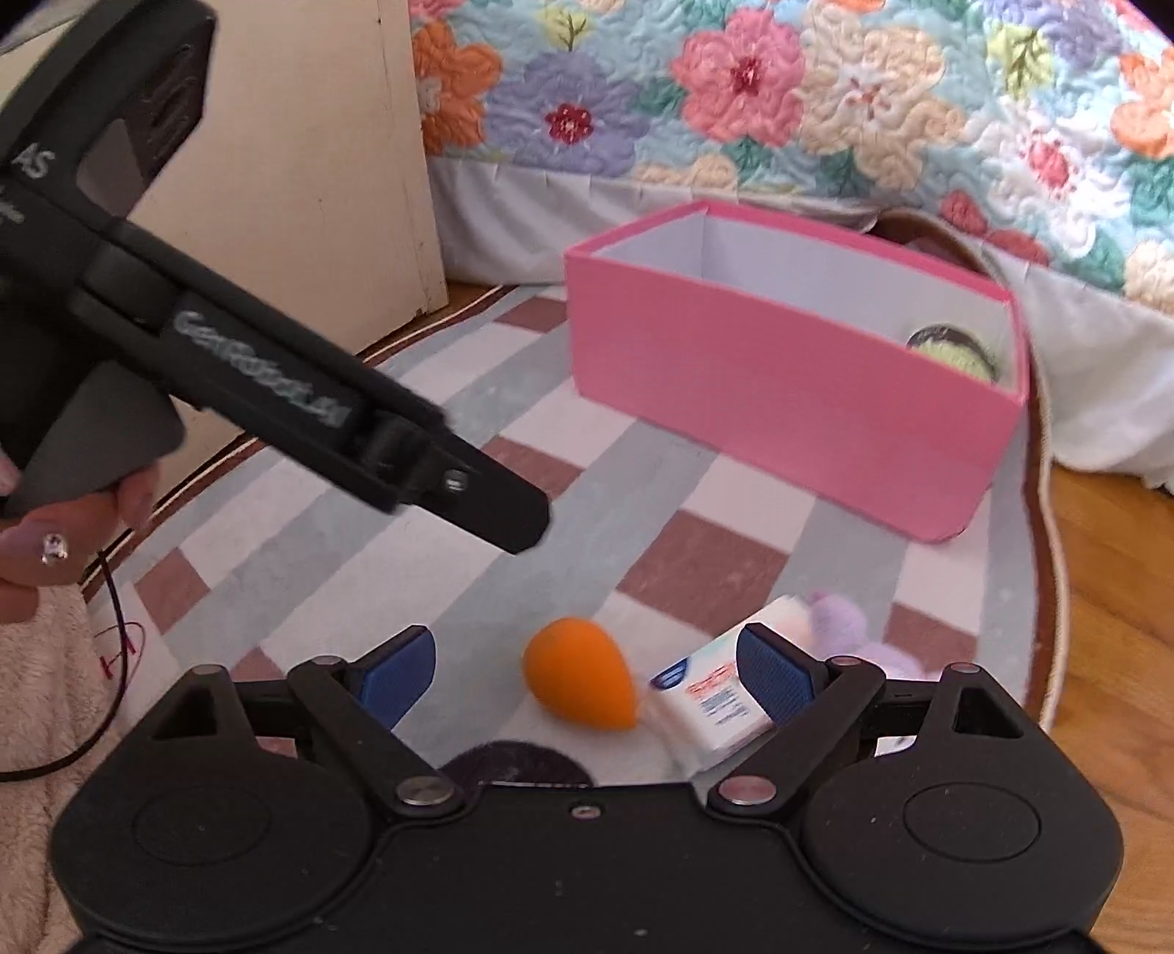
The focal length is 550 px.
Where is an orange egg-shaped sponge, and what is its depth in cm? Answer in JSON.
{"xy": [577, 671], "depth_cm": 21.2}
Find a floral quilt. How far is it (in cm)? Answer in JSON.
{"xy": [874, 114], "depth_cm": 30.7}
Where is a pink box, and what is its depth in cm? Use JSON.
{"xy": [756, 332], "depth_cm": 27.3}
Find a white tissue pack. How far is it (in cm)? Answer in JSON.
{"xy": [698, 707], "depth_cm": 20.3}
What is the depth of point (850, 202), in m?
0.406
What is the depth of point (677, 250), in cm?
42.7
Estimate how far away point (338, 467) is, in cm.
10.1
